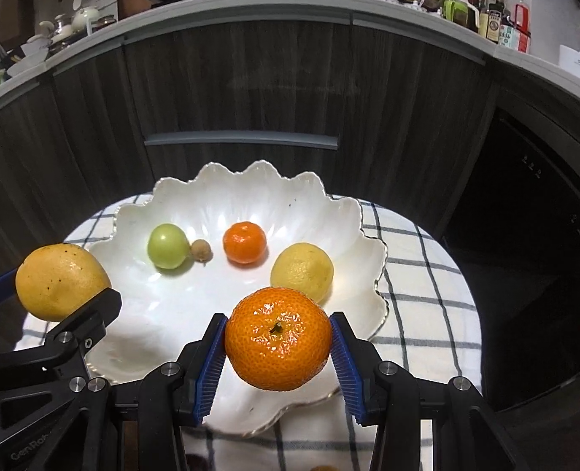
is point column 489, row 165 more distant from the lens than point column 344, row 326 Yes
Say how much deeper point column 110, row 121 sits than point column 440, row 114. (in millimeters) 88
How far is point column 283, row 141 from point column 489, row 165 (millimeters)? 562
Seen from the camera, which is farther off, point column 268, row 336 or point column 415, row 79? point column 415, row 79
